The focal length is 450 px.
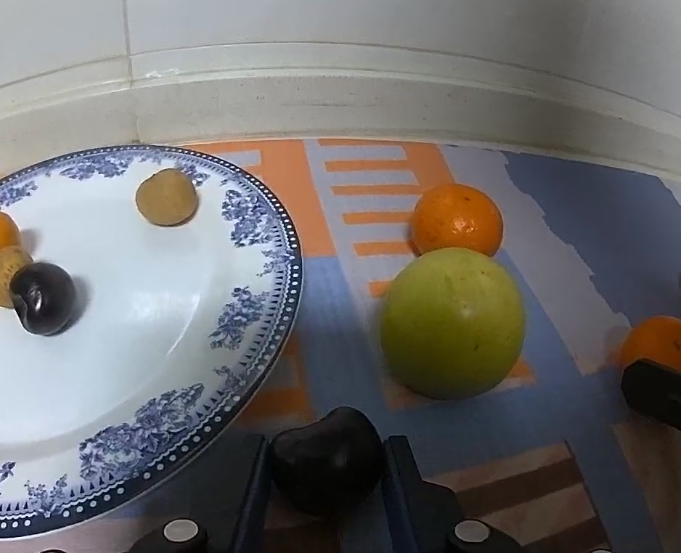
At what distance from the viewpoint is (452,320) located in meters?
0.12

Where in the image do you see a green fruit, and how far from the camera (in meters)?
[452, 323], 0.125 meters

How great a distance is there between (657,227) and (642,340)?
180mm

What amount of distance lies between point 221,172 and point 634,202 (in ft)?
0.96

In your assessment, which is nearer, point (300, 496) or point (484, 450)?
point (300, 496)

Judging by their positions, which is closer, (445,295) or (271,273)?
(445,295)

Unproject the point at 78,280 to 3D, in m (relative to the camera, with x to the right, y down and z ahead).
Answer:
(-0.110, -0.001, 0.166)

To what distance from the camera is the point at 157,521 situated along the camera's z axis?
0.10m

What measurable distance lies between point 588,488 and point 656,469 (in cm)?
3.8

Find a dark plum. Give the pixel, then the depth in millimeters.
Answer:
[327, 461], 101 millimeters

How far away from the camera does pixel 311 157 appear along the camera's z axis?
253 mm

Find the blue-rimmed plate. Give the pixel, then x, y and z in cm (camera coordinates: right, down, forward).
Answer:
(258, 292), at (-2.9, 0.6, 15.8)

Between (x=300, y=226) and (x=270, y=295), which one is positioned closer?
(x=270, y=295)

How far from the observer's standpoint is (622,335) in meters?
0.18

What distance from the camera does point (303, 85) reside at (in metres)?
0.27

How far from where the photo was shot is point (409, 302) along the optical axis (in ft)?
0.43

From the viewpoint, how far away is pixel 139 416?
0.388 ft

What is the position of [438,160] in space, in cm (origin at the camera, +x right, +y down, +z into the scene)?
(6.0, -7.3, 26.8)

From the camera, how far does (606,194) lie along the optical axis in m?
0.28

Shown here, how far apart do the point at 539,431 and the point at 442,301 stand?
6.2 cm
